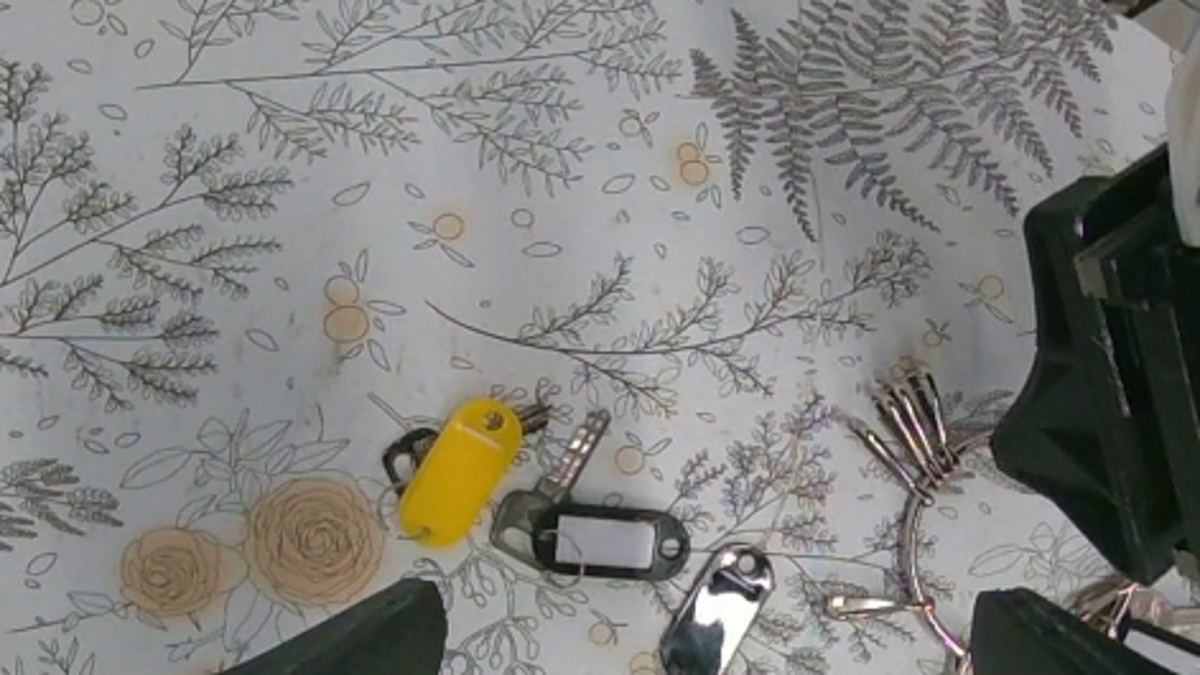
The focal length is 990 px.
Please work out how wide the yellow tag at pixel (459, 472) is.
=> About 2.2 cm.
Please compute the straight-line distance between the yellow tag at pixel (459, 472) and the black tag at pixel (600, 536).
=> About 4.6 cm, straight-line.
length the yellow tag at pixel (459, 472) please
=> Around 4.8 cm long.
